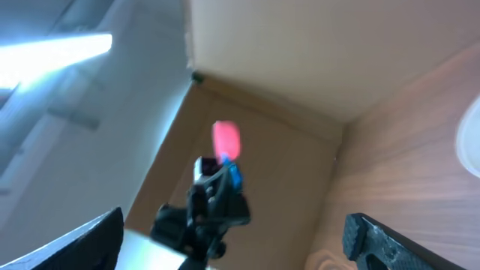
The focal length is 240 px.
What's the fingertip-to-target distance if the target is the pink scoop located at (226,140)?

Approximately 30.0 centimeters.

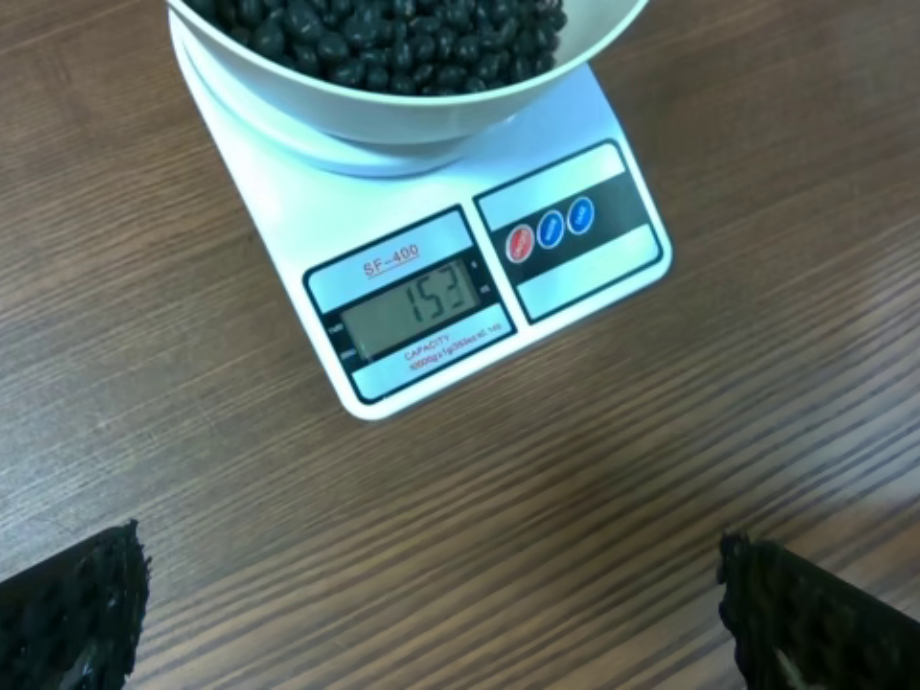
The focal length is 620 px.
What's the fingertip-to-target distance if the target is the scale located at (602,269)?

Approximately 18.6 centimeters.

